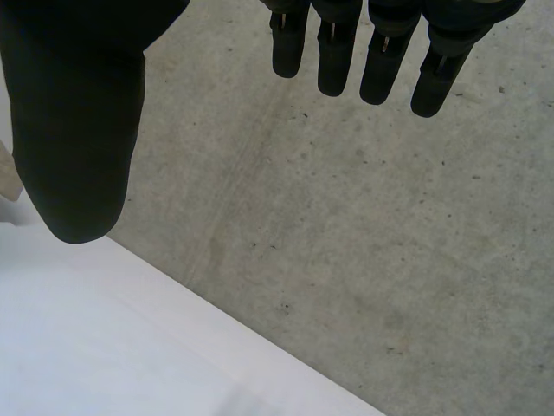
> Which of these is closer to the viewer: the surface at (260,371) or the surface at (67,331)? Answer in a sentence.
Checking the surface at (260,371) against the surface at (67,331), the one with less depth is the surface at (67,331).
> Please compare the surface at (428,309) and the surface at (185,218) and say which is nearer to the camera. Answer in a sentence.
From the camera's viewpoint, the closer of the surface at (428,309) and the surface at (185,218) is the surface at (428,309).
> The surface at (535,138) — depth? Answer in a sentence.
In this image, the depth of the surface at (535,138) is roughly 21.9 inches.
